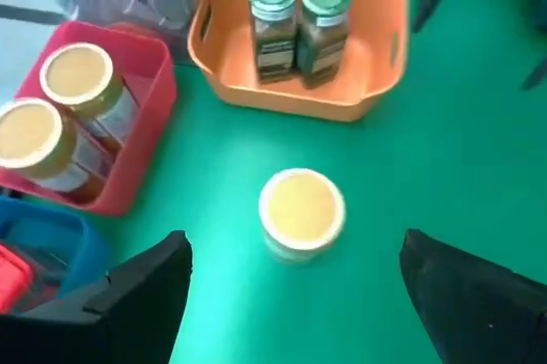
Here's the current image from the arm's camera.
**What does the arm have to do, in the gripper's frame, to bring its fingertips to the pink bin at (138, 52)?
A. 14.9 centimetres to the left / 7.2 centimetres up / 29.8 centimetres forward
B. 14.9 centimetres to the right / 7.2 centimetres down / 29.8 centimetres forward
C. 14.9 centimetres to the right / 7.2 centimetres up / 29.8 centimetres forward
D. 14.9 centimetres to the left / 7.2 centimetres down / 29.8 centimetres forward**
A

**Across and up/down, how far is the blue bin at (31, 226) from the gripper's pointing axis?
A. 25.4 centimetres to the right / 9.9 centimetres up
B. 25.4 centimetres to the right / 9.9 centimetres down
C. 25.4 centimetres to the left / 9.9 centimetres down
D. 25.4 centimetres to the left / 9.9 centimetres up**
C

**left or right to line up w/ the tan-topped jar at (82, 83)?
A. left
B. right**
A

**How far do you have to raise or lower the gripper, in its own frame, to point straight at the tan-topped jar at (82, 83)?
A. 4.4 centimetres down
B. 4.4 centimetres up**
B

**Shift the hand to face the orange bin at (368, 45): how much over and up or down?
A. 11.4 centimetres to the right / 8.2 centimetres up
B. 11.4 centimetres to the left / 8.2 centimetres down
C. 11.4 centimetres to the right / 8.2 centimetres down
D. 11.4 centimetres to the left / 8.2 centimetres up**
A

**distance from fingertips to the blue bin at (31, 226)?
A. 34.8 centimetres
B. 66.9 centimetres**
A

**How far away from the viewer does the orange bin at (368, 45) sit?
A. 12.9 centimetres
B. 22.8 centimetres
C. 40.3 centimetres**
C

